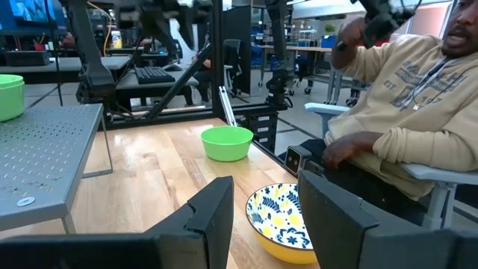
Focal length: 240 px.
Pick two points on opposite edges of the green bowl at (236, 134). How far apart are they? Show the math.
Physical size ≈ 10.0 cm
Edges: (203, 143), (250, 143)
Size in pixels = 250 - 203 = 47 px
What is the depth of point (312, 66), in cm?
359.0
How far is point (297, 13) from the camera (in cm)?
384.3
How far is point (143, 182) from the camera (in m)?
0.441
